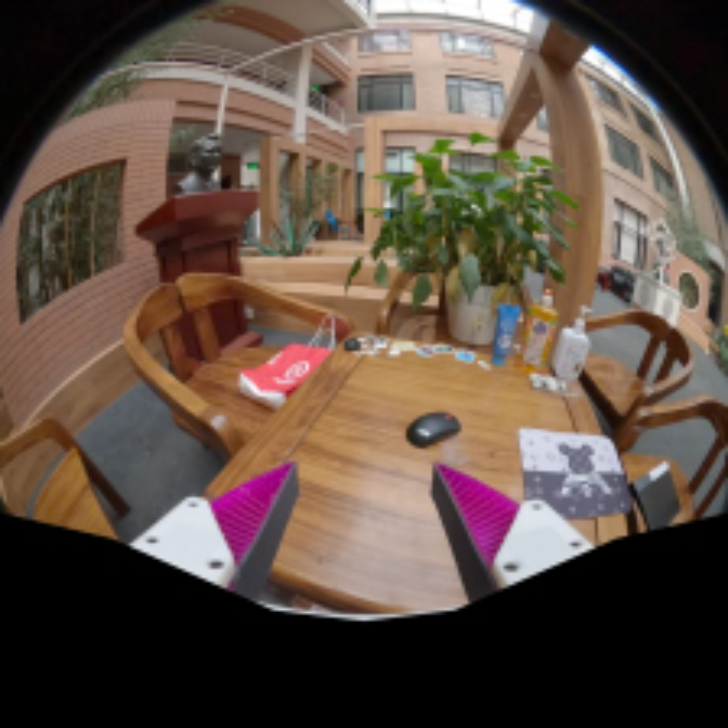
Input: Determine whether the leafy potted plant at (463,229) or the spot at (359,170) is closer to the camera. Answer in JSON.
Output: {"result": "leafy potted plant at (463,229)"}
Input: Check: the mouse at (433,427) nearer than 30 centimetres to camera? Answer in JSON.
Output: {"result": false}
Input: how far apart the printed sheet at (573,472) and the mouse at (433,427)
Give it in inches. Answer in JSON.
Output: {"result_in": 11.0}
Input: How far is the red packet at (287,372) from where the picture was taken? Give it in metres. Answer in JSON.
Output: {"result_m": 0.900}
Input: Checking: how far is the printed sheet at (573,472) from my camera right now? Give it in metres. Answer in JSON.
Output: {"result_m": 0.365}
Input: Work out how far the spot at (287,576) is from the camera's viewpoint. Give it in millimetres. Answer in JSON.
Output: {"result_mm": 254}
